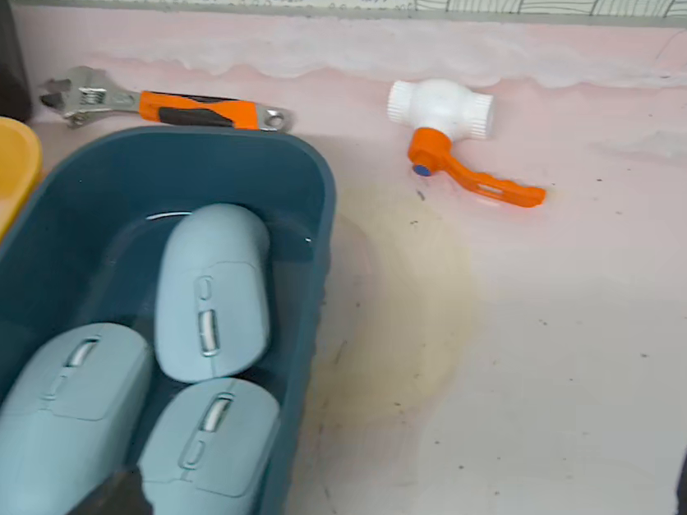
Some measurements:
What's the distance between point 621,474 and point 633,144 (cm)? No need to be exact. about 22 centimeters
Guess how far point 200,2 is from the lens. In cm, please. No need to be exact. about 54 centimeters
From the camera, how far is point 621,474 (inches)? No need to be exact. about 11 inches
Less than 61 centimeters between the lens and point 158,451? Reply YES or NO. YES
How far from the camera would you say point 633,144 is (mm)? about 379 millimeters
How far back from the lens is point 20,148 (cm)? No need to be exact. about 36 centimeters
